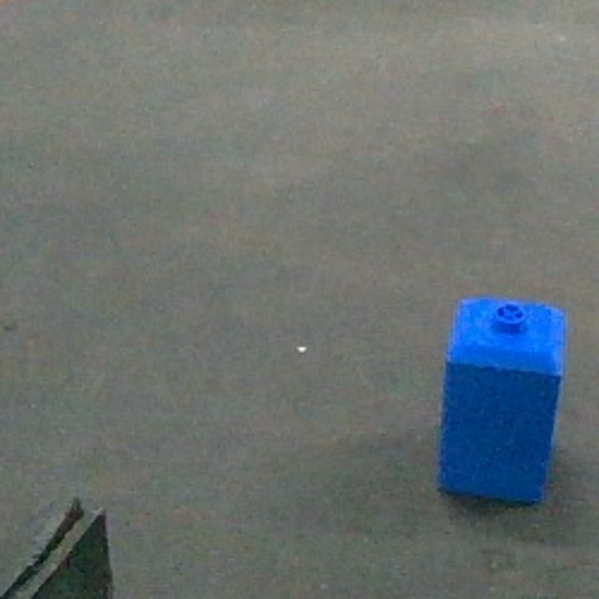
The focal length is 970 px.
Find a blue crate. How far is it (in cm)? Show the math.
Location: (501, 384)
Edge pixels: (490, 496), (512, 301)
Span in the image = sqrt((512 - 490)^2 + (496 - 301)^2) = 196 px
Physical span ≈ 8.1 cm
Distance from the camera = focal length * physical span / span in the image = 970 * 8.1 / 196 = 40.1 cm
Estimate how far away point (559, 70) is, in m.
0.911
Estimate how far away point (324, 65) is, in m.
0.892
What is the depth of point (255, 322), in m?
0.507
